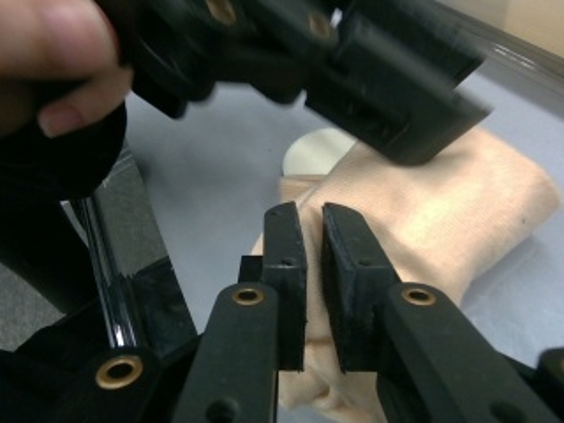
Input: Would you say the cloth at (469, 201) or the spot at (235, 89) is farther from the camera?
Output: the spot at (235, 89)
Input: Would you say the spot at (117, 252) or the spot at (141, 115) is farther from the camera?
Output: the spot at (141, 115)
Input: Would you say the spot at (501, 300) or the spot at (194, 117) is farther from the camera?
Output: the spot at (194, 117)
Input: I'm checking: the spot at (445, 244) further than 0.2 metres from the camera?
Output: no
Input: Depth of the spot at (395, 189) from the viewer in meters?
Output: around 0.095 metres
Input: The spot at (117, 252) and the cloth at (469, 201): distance in meters?
Output: around 0.133 metres
